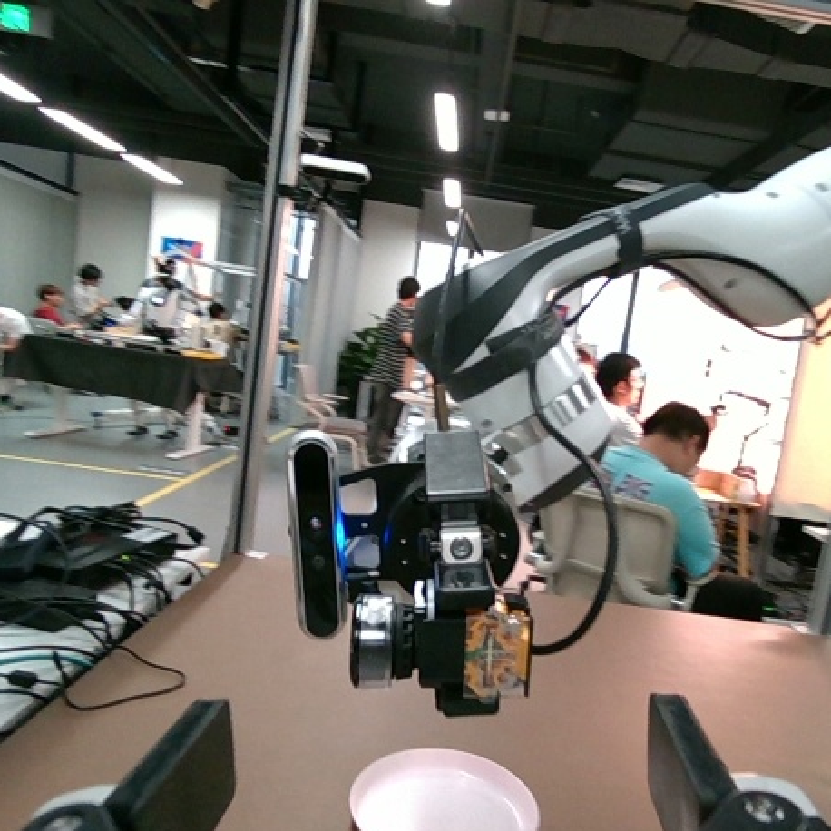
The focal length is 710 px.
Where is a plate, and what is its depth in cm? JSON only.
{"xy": [432, 808], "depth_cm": 70.1}
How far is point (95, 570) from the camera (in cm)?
113.8
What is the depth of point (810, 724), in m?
1.043
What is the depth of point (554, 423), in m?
0.511
